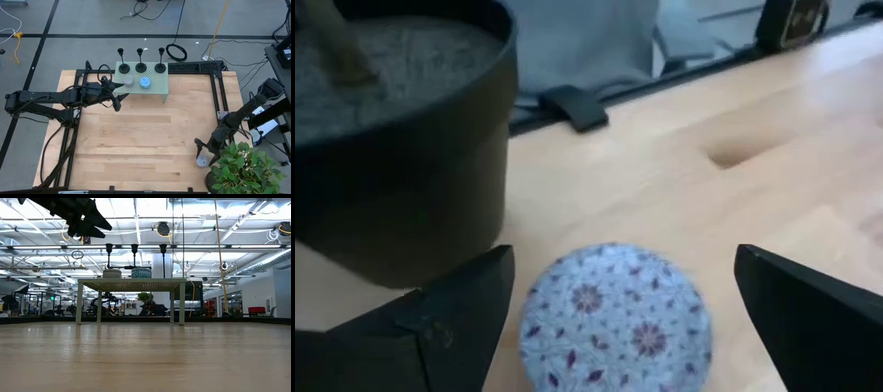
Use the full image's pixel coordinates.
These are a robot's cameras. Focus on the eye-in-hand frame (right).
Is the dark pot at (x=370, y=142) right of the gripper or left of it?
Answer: Left, as far as I can tell.
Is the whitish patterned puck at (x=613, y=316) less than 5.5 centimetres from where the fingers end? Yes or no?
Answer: yes
